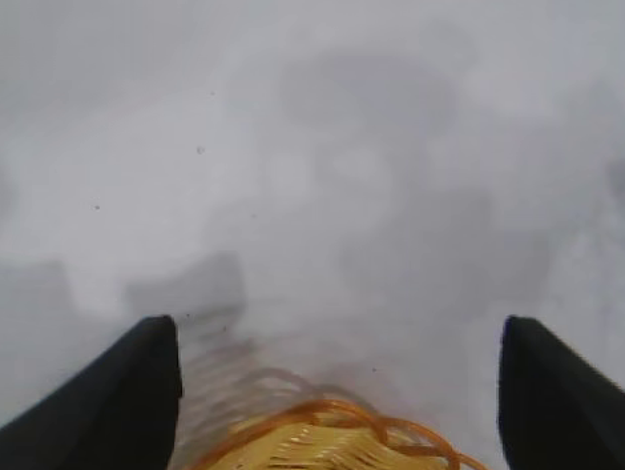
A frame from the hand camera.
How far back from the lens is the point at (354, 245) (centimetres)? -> around 27.4 cm
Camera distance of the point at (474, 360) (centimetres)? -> around 29.4 cm
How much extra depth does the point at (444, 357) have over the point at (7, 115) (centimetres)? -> around 6.2 cm
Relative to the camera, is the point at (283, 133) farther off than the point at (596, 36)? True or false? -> false
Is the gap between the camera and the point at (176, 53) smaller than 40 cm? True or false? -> true
